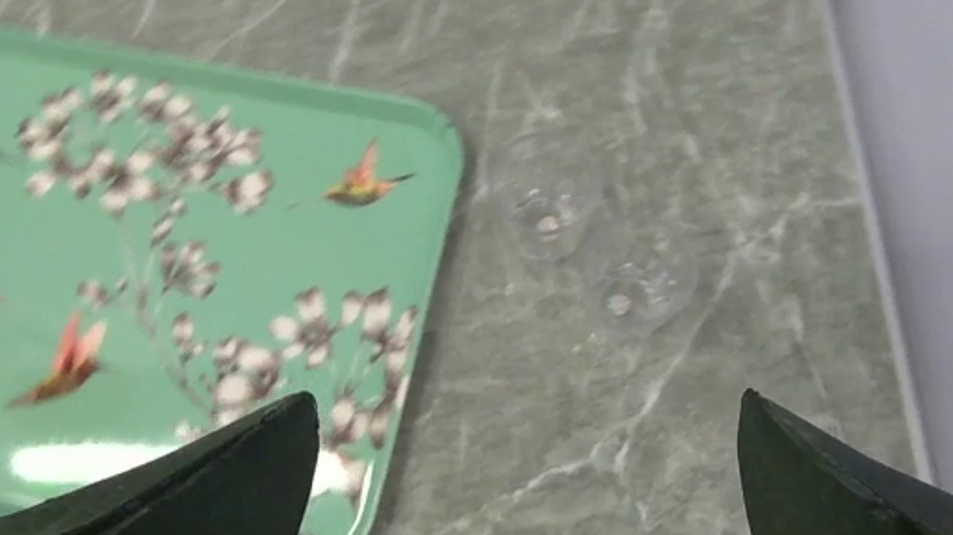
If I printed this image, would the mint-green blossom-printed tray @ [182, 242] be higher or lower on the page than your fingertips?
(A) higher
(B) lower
(A) higher
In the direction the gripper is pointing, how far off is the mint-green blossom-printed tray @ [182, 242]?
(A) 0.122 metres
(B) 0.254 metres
(B) 0.254 metres
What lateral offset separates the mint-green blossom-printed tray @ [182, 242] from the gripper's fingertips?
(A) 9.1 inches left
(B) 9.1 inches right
(A) 9.1 inches left
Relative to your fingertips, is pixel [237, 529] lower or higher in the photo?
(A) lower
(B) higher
(A) lower
